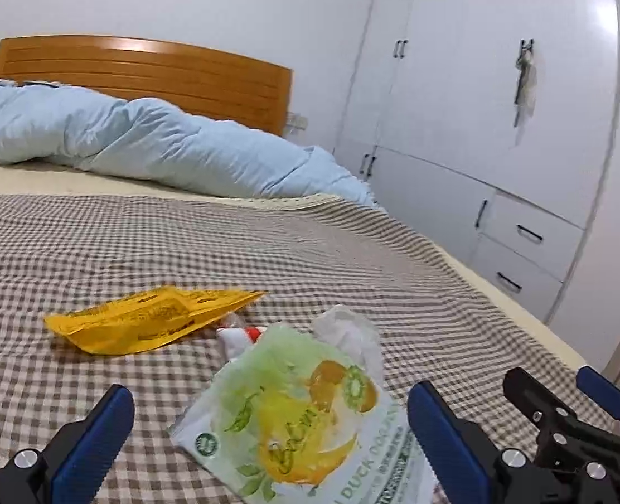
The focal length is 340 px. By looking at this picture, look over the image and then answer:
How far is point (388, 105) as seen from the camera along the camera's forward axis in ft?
6.063

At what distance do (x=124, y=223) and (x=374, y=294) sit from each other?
42.8 cm

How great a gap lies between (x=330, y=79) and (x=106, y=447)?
237.4 centimetres

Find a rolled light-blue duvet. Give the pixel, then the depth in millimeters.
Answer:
(139, 144), 764 millimeters

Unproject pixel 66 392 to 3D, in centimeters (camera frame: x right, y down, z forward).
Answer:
(-16.9, 9.5, 18.0)

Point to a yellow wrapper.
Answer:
(150, 320)

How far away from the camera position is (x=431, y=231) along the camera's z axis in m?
1.554

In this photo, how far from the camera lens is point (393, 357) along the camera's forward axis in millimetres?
377

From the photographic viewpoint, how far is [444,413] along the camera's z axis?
8.6 cm

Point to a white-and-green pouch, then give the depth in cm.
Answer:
[306, 445], 17.4 cm

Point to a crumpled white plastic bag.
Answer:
(348, 331)

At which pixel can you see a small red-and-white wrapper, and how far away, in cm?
[242,337], 24.5 cm

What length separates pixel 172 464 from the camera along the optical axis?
0.165 meters

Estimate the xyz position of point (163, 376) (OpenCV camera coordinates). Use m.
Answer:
(-0.112, 0.095, 0.235)

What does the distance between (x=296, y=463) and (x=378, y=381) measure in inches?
6.45

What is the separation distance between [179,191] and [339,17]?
6.271 ft

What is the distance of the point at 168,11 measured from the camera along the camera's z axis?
148.1cm

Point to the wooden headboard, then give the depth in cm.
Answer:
[139, 66], 149.0 cm

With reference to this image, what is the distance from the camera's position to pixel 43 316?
0.810 ft

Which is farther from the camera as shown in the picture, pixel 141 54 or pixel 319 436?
pixel 141 54

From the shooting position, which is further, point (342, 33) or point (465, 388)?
point (342, 33)

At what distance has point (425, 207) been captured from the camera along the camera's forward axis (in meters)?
1.596

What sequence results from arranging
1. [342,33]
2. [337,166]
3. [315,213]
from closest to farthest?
[315,213], [337,166], [342,33]
